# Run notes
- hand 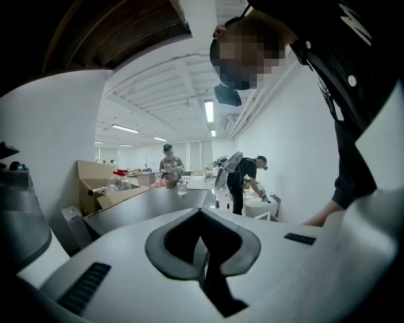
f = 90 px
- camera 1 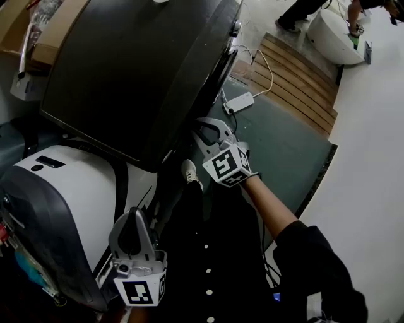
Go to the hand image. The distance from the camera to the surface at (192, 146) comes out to 4.91 meters.
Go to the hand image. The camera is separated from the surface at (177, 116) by 3.19 meters.
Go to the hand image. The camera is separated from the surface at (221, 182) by 1.71 meters.
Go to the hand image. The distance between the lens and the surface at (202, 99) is 2.11 meters.
